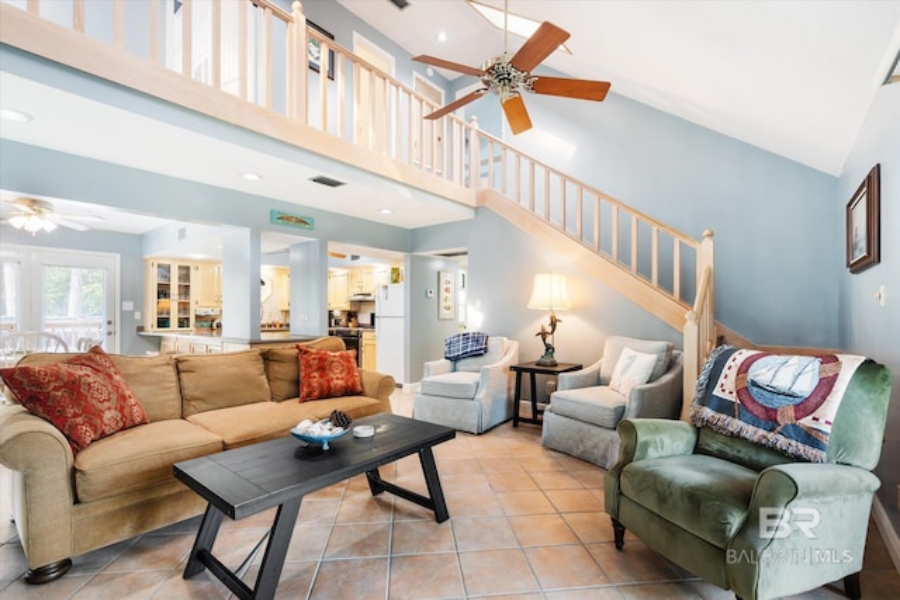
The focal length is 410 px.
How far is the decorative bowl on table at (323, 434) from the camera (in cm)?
202.1
